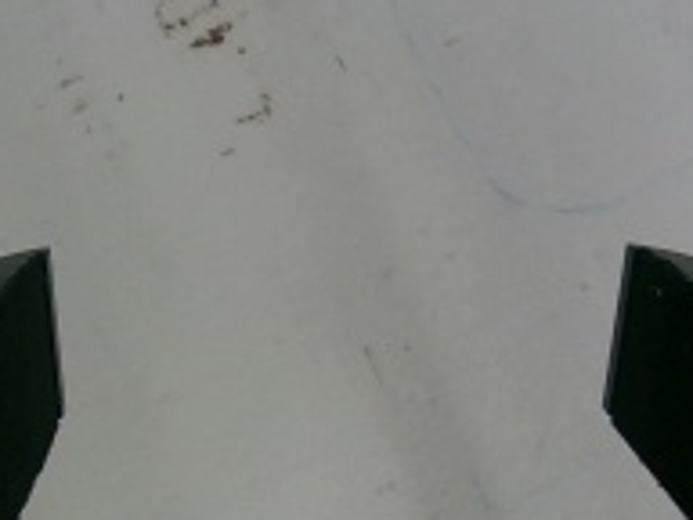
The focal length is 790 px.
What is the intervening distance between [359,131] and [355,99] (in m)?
0.012

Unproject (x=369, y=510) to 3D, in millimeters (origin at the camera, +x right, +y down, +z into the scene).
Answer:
(7, 83, 263)

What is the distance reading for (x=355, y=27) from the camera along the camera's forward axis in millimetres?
284

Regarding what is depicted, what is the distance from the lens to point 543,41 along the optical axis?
0.937 ft

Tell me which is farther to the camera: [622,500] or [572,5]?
[572,5]

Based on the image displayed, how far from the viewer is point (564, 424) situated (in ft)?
0.883

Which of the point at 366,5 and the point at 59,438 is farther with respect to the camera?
the point at 366,5

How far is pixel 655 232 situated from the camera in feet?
0.913

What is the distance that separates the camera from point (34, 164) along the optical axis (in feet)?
0.896

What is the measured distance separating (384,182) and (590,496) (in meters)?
0.123

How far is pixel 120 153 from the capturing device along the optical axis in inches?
10.82

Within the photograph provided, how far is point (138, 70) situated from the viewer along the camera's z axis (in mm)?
279

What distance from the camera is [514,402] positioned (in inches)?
10.60

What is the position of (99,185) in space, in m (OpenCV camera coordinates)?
(-0.089, -0.027, 0.273)

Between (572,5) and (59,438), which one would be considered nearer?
(59,438)

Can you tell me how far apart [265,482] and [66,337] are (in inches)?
3.34

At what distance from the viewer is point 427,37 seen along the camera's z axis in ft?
0.932

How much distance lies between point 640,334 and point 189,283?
189mm

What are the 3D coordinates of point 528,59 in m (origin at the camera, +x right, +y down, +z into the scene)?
(0.063, -0.071, 0.284)

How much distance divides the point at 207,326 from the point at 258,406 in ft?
0.105
